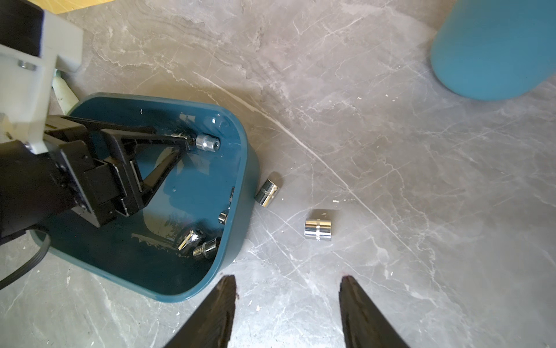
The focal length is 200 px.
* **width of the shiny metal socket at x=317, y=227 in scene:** 2.5 centimeters.
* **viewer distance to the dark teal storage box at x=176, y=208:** 24.8 centimeters.
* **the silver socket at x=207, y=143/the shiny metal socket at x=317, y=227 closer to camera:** The shiny metal socket.
